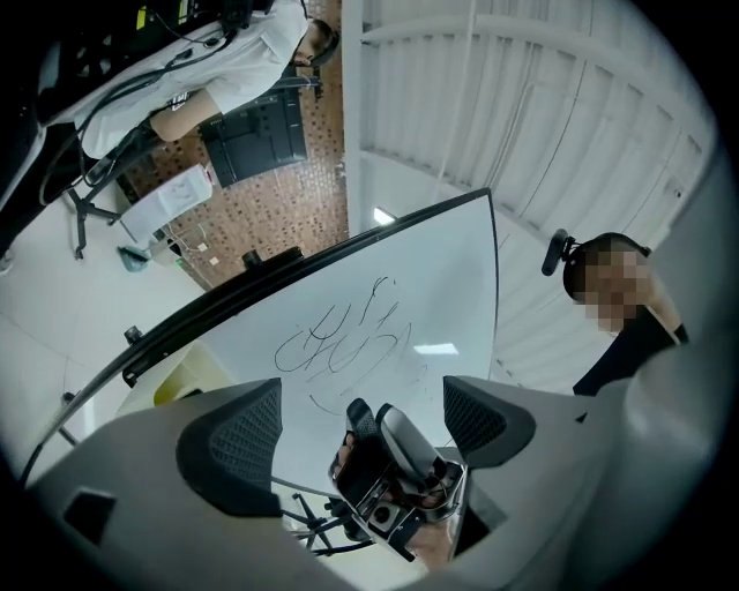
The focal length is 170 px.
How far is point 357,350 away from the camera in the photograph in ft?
0.951

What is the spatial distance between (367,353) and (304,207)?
2.407m

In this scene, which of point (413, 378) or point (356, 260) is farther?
point (413, 378)

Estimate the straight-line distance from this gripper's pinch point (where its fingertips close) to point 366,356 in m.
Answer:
0.203

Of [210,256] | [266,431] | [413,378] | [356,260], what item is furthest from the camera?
[210,256]

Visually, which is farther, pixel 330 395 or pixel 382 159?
pixel 382 159

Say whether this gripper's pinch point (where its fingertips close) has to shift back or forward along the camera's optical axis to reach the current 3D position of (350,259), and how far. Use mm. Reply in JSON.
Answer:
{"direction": "forward", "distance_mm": 138}

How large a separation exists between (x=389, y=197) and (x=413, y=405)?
2.496 m

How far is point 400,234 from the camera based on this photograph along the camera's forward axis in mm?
285

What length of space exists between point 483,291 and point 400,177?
2.035 metres

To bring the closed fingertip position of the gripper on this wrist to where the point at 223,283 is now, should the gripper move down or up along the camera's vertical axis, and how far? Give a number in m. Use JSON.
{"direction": "up", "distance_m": 0.063}

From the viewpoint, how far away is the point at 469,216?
1.269ft

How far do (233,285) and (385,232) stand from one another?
0.223m

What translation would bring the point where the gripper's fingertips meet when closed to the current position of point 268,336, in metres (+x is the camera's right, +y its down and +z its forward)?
(-0.139, 0.007, 0.101)

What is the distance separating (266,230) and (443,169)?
216.6cm

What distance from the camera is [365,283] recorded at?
0.270 m

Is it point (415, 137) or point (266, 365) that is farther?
point (415, 137)

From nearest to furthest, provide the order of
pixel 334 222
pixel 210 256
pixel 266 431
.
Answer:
pixel 266 431 < pixel 210 256 < pixel 334 222

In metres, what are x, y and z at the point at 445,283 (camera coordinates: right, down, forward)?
(0.180, -0.019, 0.378)

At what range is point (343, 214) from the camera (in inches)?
104.72

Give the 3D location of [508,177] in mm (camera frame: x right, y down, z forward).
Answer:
(1215, -982, 1078)

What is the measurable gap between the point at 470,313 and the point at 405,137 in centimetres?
217.5

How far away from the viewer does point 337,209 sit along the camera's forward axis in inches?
99.73

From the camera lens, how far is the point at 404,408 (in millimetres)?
409

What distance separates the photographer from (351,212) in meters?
2.739

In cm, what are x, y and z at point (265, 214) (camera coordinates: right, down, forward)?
(-126.1, -96.7, 187.9)

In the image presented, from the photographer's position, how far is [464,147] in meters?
1.219
